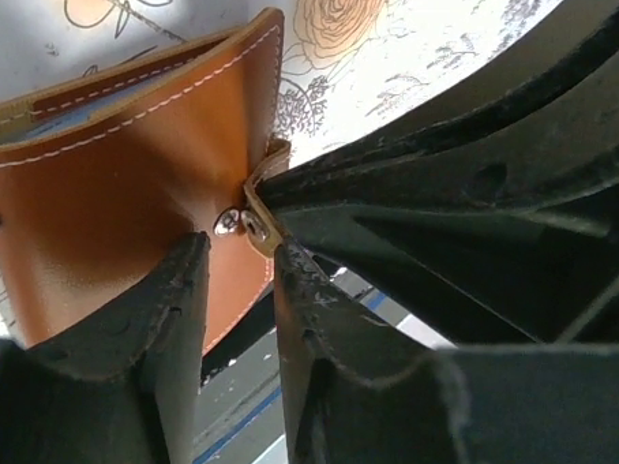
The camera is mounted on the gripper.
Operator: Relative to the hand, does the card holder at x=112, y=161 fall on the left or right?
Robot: Left
